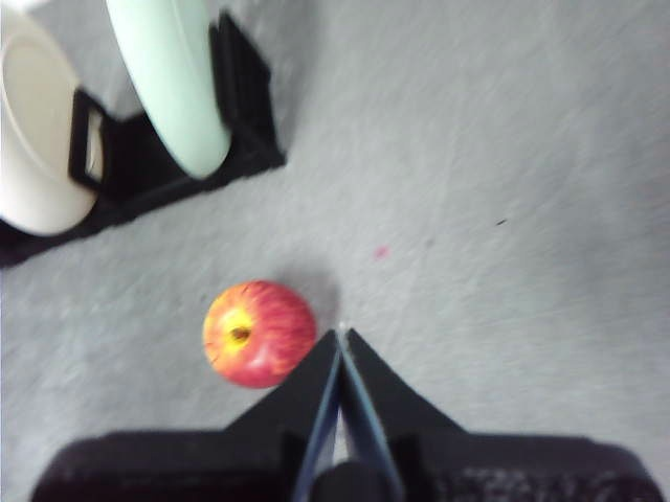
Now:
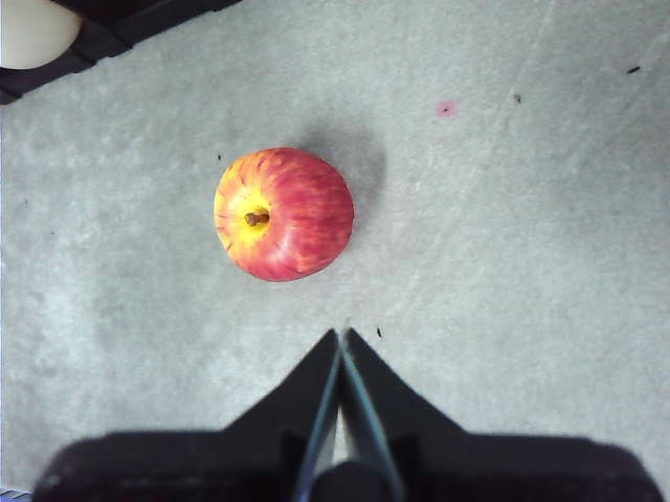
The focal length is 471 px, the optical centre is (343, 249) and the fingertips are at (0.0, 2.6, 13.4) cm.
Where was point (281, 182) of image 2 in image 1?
[261, 302]
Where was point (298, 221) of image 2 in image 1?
[274, 331]
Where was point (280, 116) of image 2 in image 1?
[255, 264]
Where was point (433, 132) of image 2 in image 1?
[373, 269]
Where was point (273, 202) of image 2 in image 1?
[255, 318]
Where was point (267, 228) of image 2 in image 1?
[249, 340]
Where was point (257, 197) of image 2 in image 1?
[241, 315]
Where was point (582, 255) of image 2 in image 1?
[489, 350]
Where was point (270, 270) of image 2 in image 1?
[251, 374]
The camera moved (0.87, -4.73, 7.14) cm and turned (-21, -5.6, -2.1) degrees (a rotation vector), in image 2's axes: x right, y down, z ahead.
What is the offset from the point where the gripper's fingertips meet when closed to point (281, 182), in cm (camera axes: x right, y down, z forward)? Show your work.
In image 1: (261, 302)
Lens distortion: small
Without the rotation = (261, 302) rotated by (21, 5.6, 2.1) degrees = (308, 125)
Parallax in y = 125 - 182 = -57 px
Pixels from centre = 125 - 249 = -124 px
Depth = (focal length × move down - pixels from centre × move ahead) / parallax = (471 × (-4.73) - (-124) × 7.14) / (-57) = (-2227.83 - (-885.36)) / (-57) = -1342.47 / (-57) = 23.6 cm
Right of the camera = (x - centre x) × depth / focal length = (281 - 343) × 23.6 / 471 = -3.1 cm
Down from the camera = (y - centre y) × depth / focal length = (182 - 249) × 23.6 / 471 = -3.4 cm
From the fingertips = (right, down, depth) - fingertips = (-3.1, -3.4, 23.6) - (0.0, 2.6, 13.4) = (-3.1, -6.0, 10.2) cm
Is that point where the fingertips would close? no
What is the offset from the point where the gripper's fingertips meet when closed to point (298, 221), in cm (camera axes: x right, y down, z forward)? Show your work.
In image 1: (274, 331)
Lens distortion: small
Without the rotation = (274, 331) rotated by (21, 5.6, 2.1) degrees = (321, 155)
Parallax in y = 155 - 221 = -66 px
Pixels from centre = 155 - 249 = -94 px
Depth = (focal length × move down - pixels from centre × move ahead) / parallax = (471 × (-4.73) - (-94) × 7.14) / (-66) = (-2227.83 - (-671.16)) / (-66) = -1556.67 / (-66) = 23.6 cm
Right of the camera = (x - centre x) × depth / focal length = (298 - 343) × 23.6 / 471 = -2.3 cm
Down from the camera = (y - centre y) × depth / focal length = (221 - 249) × 23.6 / 471 = -1.4 cm
From the fingertips = (right, down, depth) - fingertips = (-2.3, -1.4, 23.6) - (0.0, 2.6, 13.4) = (-2.3, -4.0, 10.2) cm
Is that point where the fingertips would close? no
